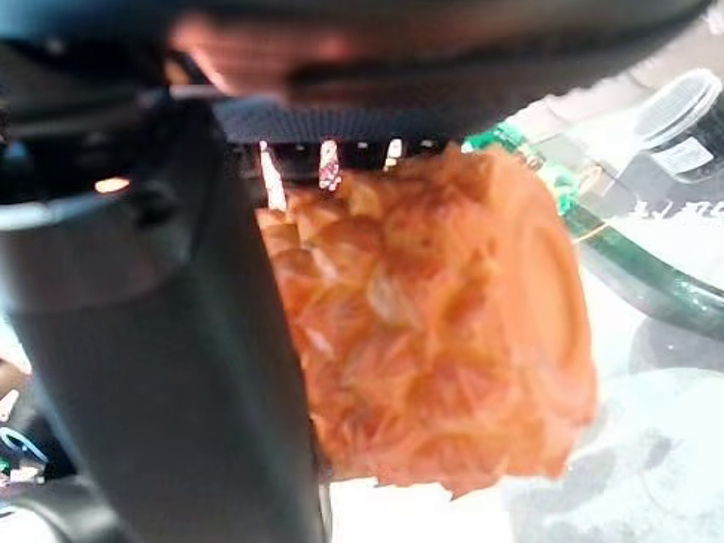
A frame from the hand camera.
[request] What's the camera's distance to point [229, 187]? Reply in plain English.
[reply] The estimated depth of point [229, 187] from the camera is 59 mm.
[request] depth from camera for point [341, 453]
Reply in plain English.
[reply] The range from the camera to point [341, 453] is 88 mm.
[request] Of point [653, 499] and point [331, 334], which lies nearer to the camera? Reply in plain English.
[reply] Of point [653, 499] and point [331, 334], nearest the camera position is point [331, 334].
